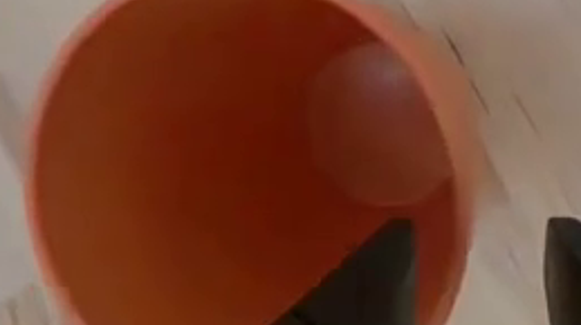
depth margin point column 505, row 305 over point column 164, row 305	7 centimeters.
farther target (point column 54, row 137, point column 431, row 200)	Point column 431, row 200.
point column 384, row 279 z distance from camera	8 centimeters.
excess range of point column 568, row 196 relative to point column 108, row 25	7 centimeters.
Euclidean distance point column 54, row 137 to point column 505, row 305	14 centimeters.
